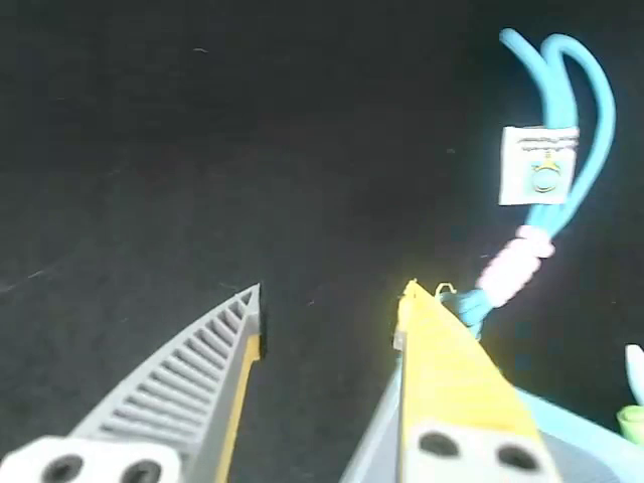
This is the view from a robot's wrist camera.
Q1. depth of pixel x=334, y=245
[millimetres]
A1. Approx. 205mm

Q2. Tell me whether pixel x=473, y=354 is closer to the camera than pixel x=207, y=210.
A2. Yes

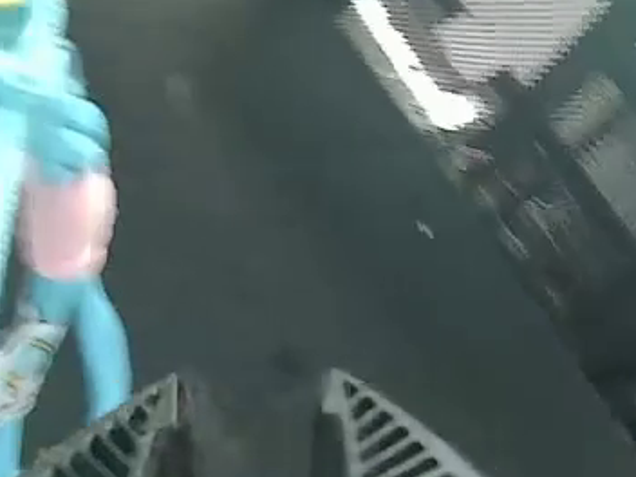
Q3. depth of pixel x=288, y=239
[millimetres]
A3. Approx. 437mm

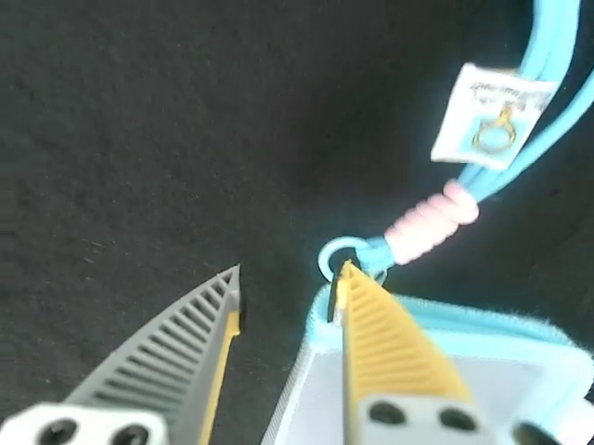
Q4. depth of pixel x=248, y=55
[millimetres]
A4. Approx. 129mm

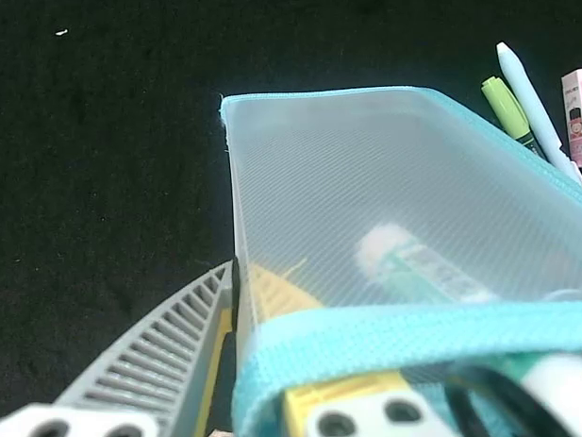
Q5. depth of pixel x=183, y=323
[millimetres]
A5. Approx. 106mm

